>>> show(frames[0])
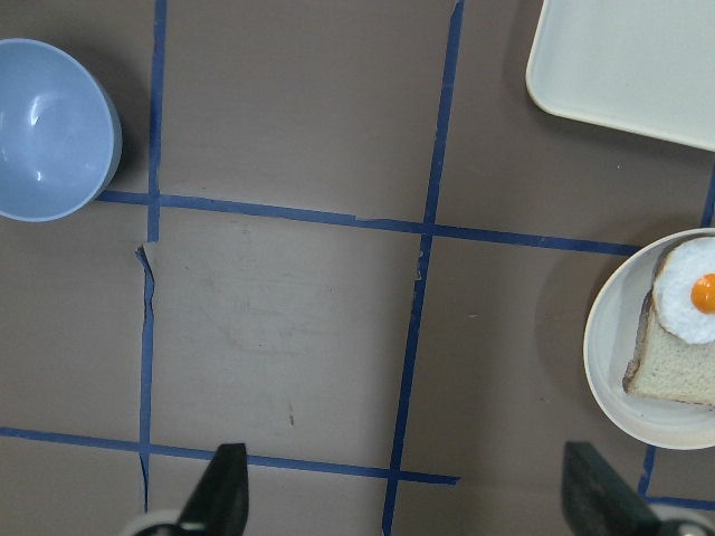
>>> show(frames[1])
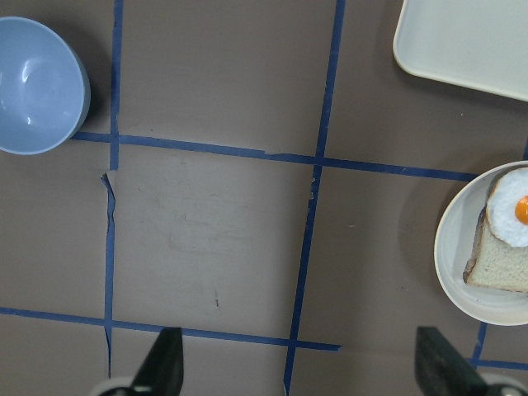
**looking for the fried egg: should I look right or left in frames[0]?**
right

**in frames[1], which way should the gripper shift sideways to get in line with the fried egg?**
right

